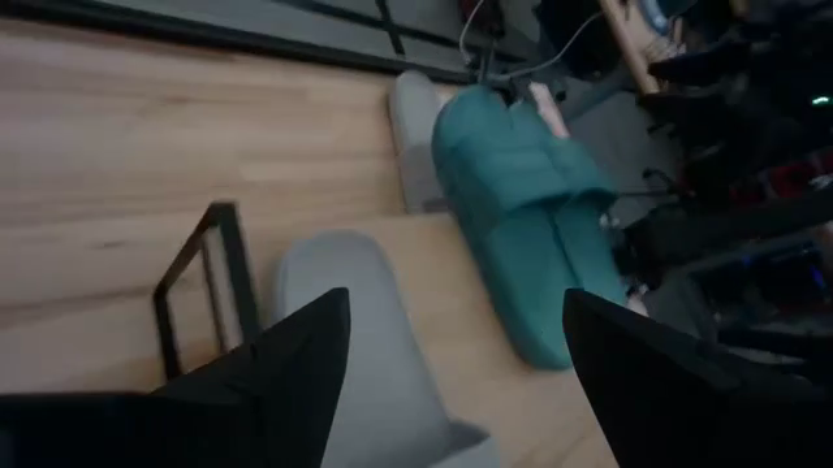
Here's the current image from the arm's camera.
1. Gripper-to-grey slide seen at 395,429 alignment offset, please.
24mm to the left and 123mm down
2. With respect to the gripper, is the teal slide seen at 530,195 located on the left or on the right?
right
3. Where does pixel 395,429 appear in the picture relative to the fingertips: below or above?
below
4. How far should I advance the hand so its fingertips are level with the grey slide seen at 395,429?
86mm
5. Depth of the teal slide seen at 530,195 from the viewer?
336mm
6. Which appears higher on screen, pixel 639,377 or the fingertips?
the fingertips
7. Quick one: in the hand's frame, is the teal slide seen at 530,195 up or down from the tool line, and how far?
27mm down
